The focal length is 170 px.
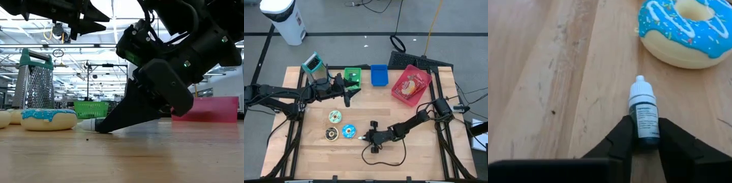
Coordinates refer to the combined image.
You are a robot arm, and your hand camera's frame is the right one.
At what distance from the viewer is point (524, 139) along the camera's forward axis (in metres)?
0.107

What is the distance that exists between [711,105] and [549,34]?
0.469 feet

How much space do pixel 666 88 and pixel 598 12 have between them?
4.10 inches

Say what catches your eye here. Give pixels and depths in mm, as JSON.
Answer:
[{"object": "small dropper bottle", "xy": [643, 117], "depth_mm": 96}]

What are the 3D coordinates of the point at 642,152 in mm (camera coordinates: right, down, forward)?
(19, 36, 100)

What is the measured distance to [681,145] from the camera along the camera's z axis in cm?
6.6

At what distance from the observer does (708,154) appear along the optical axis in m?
0.057

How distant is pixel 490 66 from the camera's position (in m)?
0.138

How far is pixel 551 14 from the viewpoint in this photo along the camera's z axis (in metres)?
0.171

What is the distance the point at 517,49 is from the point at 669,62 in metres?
0.122

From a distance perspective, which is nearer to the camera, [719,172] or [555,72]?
[719,172]

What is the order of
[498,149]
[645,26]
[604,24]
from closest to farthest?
[498,149] → [645,26] → [604,24]

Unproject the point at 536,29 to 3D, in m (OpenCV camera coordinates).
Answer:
(-0.064, -0.055, 0.160)

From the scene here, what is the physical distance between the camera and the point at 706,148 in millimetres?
61

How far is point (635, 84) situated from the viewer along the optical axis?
116mm

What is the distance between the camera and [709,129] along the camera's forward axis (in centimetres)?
10.5

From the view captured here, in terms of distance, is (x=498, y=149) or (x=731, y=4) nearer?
(x=498, y=149)
